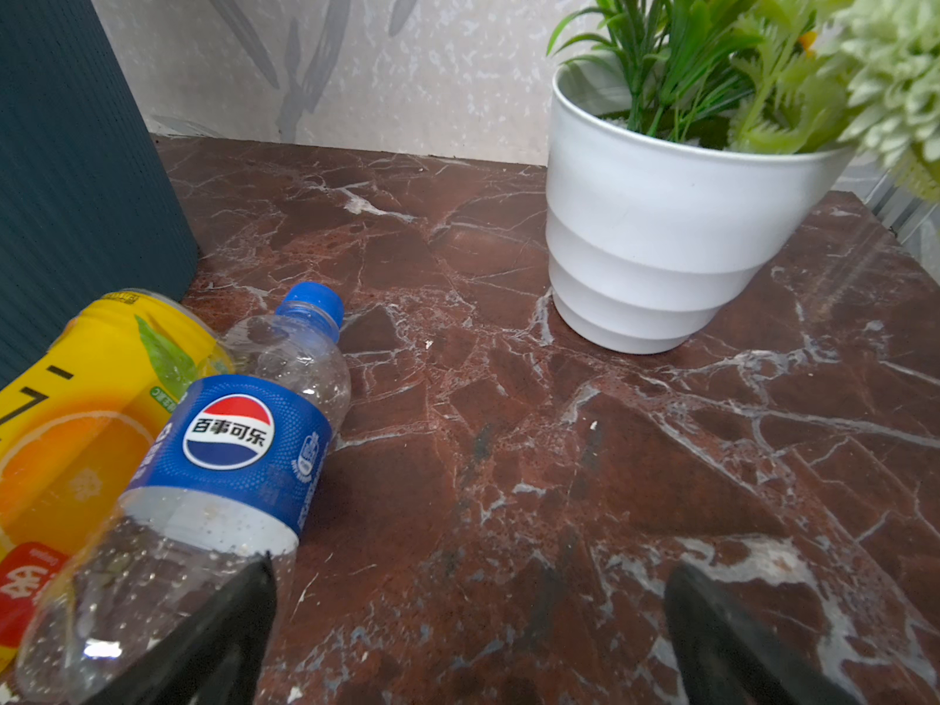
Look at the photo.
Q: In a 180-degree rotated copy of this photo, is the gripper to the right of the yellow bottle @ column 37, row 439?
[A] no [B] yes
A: A
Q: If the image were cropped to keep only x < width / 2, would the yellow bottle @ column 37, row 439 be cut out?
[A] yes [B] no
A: B
